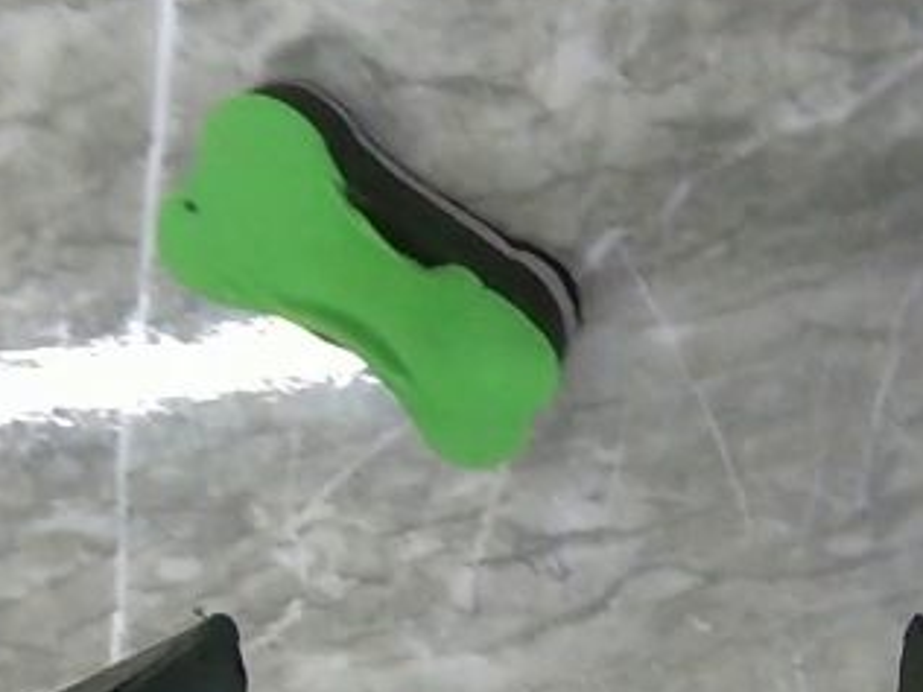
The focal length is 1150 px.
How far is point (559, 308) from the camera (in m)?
0.209
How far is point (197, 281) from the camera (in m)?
0.196
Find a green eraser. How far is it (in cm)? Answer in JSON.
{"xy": [299, 226], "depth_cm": 19.1}
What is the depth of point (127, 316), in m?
0.219
